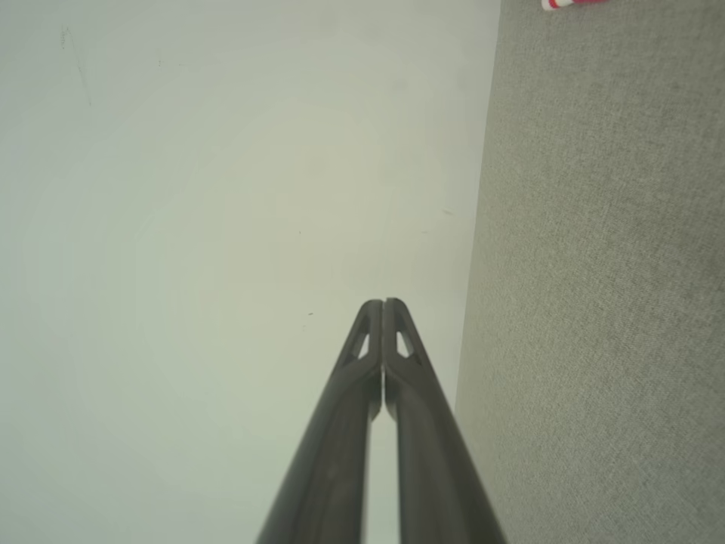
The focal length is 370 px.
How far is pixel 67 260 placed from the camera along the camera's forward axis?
0.50m

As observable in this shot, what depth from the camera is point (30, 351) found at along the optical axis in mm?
526

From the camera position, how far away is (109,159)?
1.521 feet

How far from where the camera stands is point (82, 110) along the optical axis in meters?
0.46

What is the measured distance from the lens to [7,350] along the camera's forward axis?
0.53 m

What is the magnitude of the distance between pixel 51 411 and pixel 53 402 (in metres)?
0.02

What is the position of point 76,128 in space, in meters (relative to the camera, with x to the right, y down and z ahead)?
(-0.328, -0.164, 0.459)

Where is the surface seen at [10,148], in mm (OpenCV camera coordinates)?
(-404, -141, 454)

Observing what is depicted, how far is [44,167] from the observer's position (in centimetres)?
46.2

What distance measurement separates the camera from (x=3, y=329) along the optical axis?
0.52 metres

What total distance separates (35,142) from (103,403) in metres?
0.36

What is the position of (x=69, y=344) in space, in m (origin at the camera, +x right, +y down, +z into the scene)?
(-0.402, 0.100, 0.528)

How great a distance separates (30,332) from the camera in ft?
1.70

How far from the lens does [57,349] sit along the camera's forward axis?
0.53 metres
